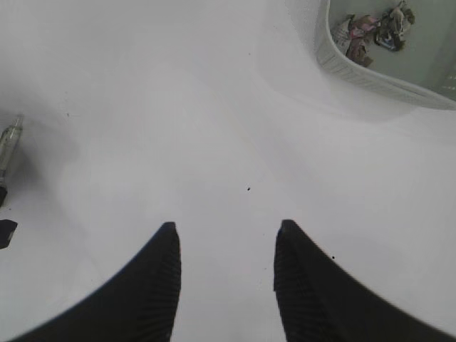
Operator: gripper to the grey pen: go left or go right? Tell me briefly.
Robot: Left for the grey pen.
Operator: How far forward until the jaws are level with the grey pen? Tell me briefly.
Robot: 0.220 m.
